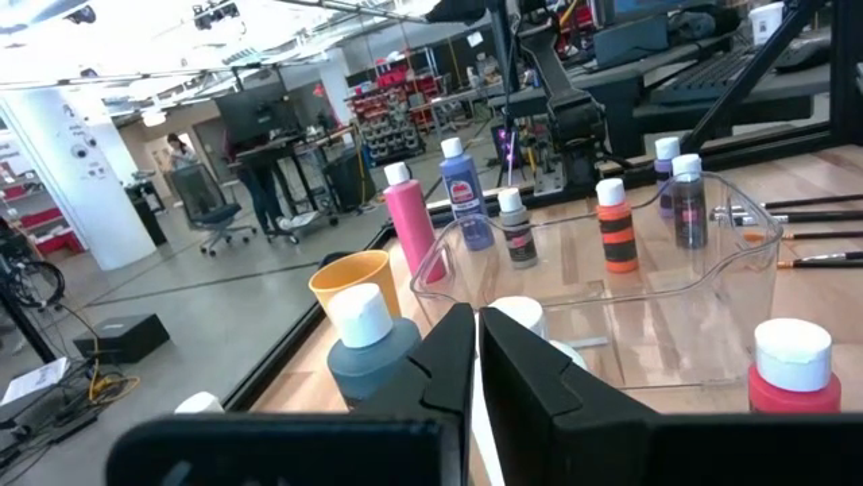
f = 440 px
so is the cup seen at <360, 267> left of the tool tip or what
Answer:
Yes
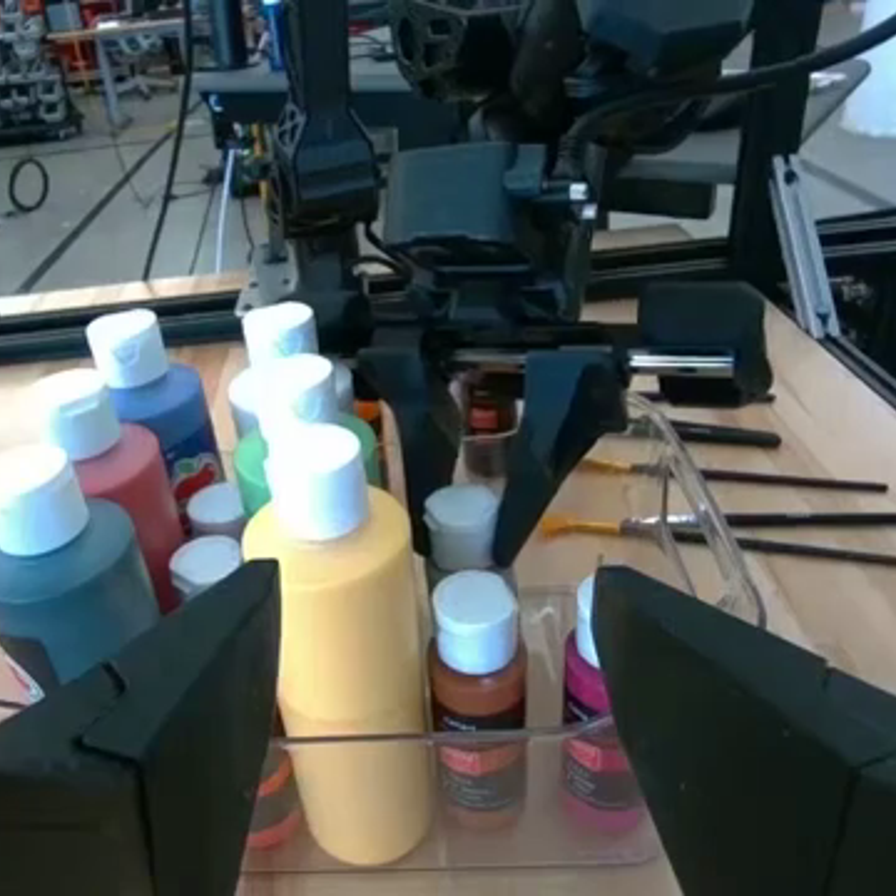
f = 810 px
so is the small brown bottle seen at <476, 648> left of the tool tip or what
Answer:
No
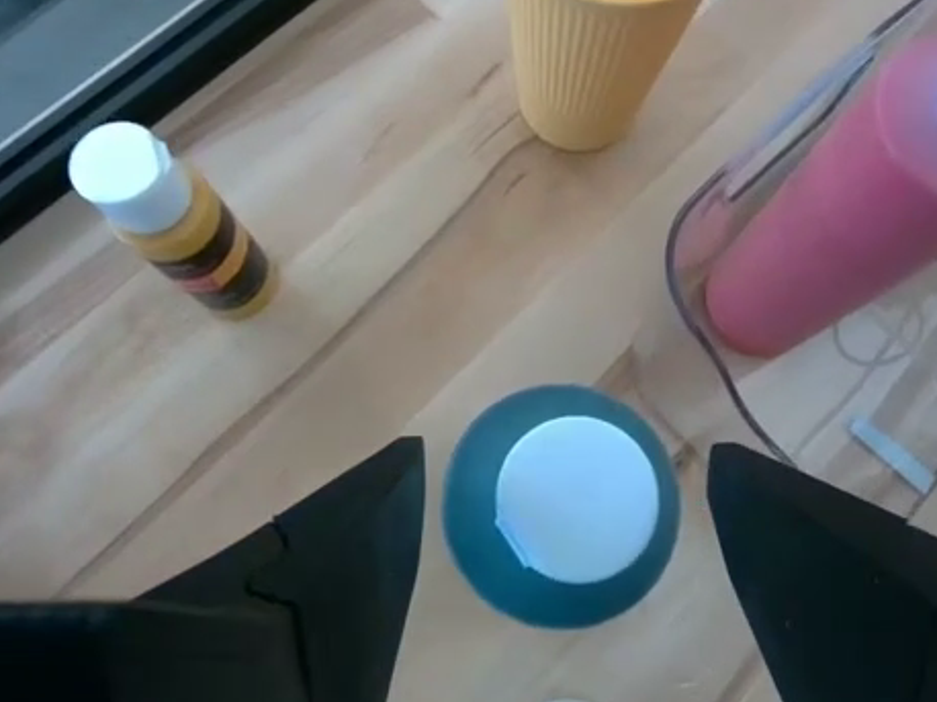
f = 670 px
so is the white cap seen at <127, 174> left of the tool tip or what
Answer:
Yes
